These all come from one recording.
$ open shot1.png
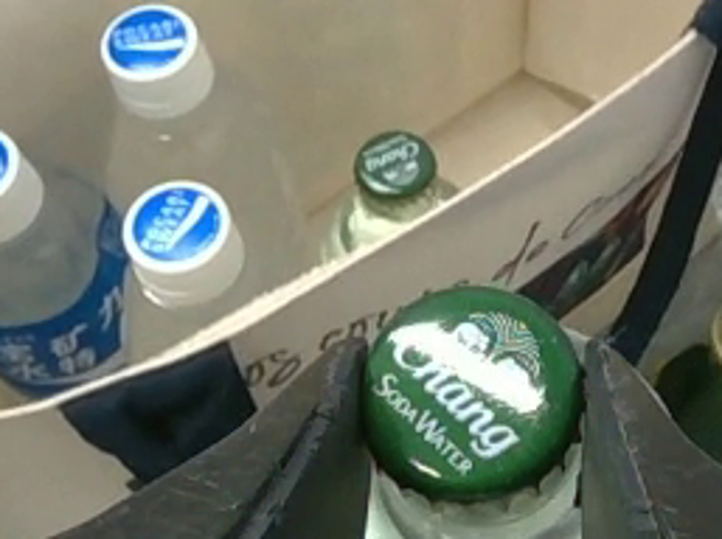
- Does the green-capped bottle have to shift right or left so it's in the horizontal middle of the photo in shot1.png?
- left
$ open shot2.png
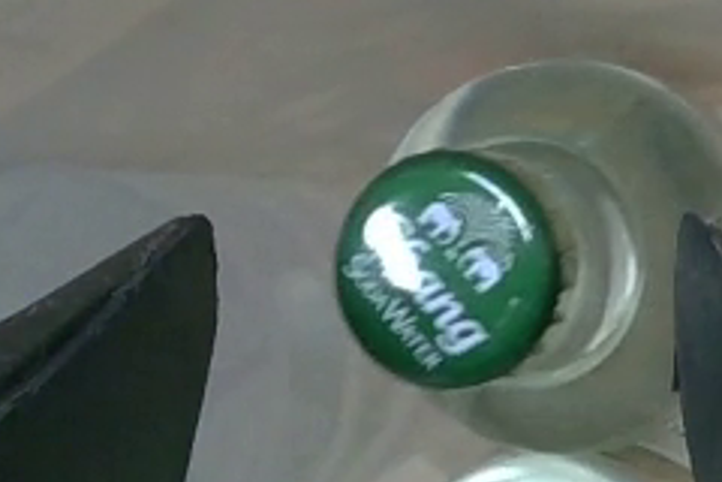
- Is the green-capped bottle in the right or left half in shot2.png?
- right
